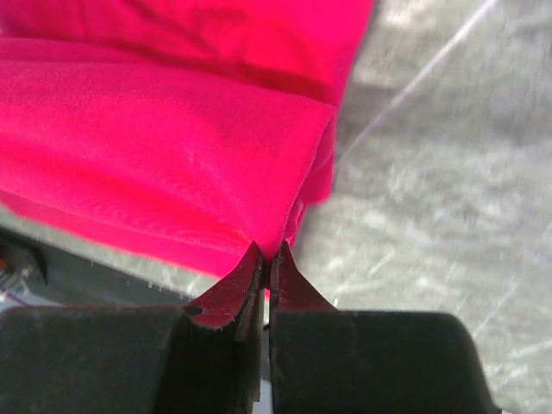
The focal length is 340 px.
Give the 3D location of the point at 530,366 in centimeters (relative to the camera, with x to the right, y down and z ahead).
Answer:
(20.5, 13.4, 27.9)

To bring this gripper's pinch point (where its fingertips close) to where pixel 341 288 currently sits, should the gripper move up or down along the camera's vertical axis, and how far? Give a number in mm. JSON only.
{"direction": "down", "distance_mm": 52}

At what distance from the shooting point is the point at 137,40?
20.1 centimetres

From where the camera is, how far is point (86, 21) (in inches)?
8.10

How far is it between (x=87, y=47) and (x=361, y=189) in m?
0.195

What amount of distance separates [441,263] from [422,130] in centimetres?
10.4

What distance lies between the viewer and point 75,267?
39.6cm

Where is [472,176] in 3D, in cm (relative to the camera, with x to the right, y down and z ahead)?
(11.1, -1.7, 19.7)

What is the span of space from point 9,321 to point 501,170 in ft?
0.723

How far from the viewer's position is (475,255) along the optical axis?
229 mm

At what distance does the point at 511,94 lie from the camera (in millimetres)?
167

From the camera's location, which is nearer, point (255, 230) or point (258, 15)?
point (255, 230)

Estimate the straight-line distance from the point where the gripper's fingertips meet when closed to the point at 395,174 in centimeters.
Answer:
10.4

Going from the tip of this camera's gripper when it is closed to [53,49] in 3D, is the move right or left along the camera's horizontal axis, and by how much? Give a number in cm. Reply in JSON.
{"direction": "left", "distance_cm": 13.6}

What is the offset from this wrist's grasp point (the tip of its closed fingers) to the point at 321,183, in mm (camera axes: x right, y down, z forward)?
(30, -33, 71)

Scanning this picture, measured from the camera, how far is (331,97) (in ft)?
0.622

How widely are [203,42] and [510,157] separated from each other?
183mm

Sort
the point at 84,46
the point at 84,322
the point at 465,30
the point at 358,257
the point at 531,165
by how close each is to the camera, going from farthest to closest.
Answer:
the point at 358,257
the point at 84,46
the point at 531,165
the point at 465,30
the point at 84,322

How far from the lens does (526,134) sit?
176mm

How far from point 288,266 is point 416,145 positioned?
128 millimetres

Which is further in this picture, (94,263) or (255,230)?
(94,263)

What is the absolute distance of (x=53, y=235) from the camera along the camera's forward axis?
1.220 feet

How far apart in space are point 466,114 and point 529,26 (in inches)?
1.75

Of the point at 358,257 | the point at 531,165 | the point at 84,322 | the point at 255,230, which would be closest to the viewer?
the point at 84,322

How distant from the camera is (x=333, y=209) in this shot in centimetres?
24.0

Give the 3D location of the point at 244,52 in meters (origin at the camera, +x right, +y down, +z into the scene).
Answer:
(-0.022, -0.086, 0.188)

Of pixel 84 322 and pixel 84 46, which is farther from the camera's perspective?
pixel 84 46
